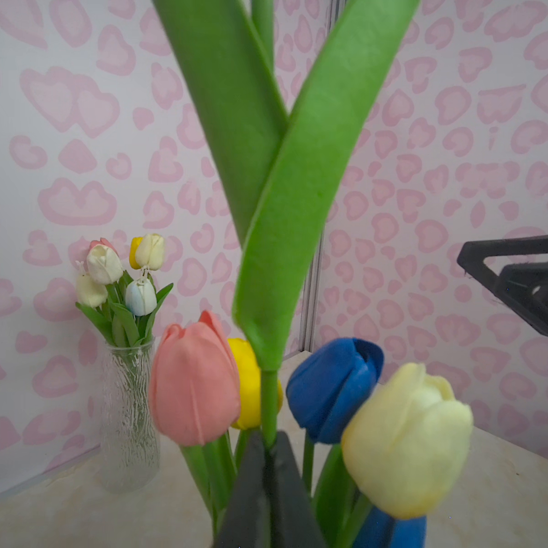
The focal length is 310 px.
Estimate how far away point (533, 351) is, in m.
0.613
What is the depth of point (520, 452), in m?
0.566
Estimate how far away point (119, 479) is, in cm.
42.6
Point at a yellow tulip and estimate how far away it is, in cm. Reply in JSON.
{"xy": [407, 434], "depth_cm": 9.2}
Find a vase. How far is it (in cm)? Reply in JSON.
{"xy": [129, 438], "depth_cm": 42.6}
